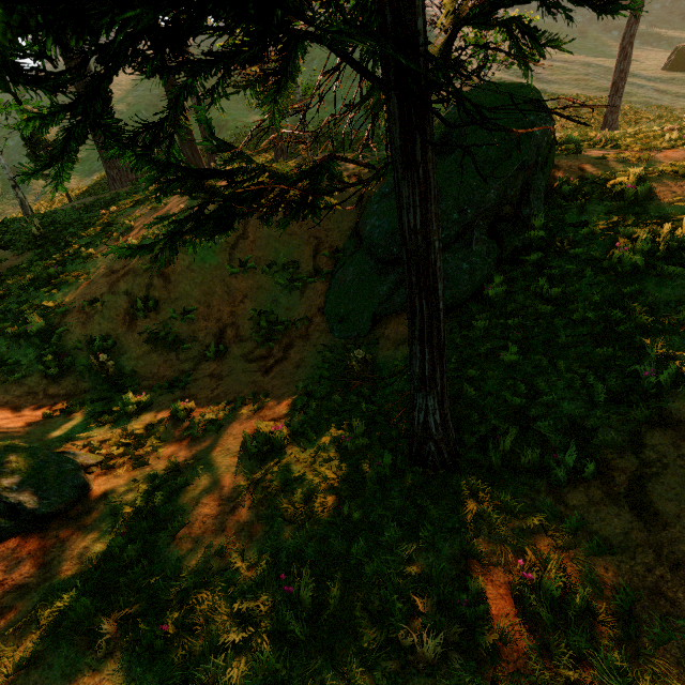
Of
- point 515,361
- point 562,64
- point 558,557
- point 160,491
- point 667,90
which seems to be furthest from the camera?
point 562,64

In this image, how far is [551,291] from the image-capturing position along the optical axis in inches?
242

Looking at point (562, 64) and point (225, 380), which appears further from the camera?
point (562, 64)

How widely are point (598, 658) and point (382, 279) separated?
686cm

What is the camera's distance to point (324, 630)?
10.5ft

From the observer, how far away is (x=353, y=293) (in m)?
8.35

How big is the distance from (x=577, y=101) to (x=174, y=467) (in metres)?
6.70

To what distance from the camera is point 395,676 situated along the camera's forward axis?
284 centimetres

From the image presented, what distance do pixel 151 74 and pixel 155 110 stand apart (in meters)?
50.0

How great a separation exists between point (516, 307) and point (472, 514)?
4.12 m

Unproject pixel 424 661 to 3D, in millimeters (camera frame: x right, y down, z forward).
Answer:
(685, 2675, 2867)

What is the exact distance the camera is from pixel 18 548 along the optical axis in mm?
4188

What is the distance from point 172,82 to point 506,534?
2273cm

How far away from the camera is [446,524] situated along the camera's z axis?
404cm

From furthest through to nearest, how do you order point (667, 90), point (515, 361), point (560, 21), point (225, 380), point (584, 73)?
point (560, 21) > point (584, 73) > point (667, 90) > point (225, 380) > point (515, 361)

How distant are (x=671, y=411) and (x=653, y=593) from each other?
2.33 m

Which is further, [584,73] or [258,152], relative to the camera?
[584,73]

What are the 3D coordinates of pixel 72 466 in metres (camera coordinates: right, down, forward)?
(-4.12, 1.89, 5.22)

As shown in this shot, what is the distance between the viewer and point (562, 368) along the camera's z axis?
17.4ft

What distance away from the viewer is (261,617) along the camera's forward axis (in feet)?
10.9

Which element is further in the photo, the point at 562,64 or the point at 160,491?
the point at 562,64

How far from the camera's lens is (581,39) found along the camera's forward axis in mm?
57000

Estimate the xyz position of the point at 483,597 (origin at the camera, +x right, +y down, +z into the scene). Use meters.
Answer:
(1.35, 2.45, 3.29)
